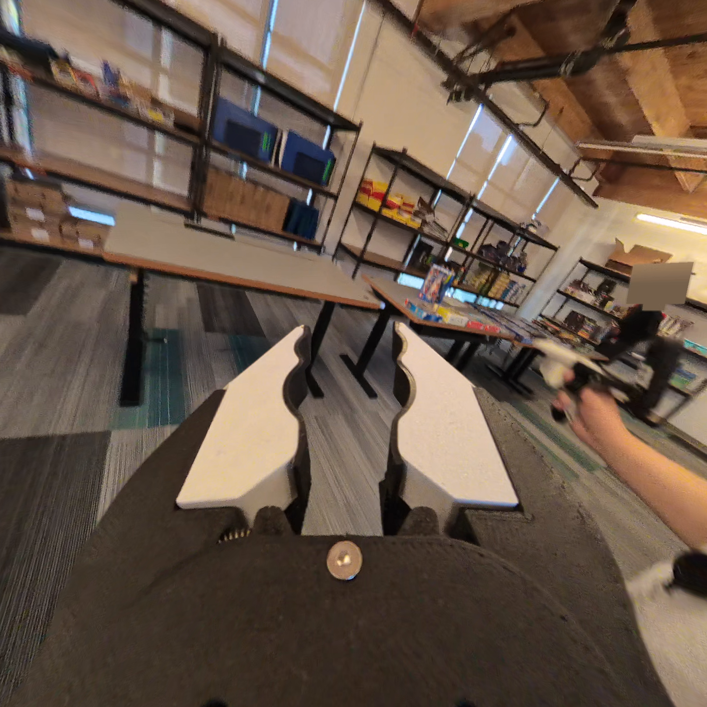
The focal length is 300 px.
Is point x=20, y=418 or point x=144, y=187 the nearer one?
point x=20, y=418
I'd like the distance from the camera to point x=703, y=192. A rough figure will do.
approximately 4.5 m
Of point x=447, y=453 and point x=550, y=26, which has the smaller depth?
point x=447, y=453
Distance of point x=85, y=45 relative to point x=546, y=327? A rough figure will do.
approximately 5.0 m
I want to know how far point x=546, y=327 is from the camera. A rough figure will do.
approximately 3.7 m
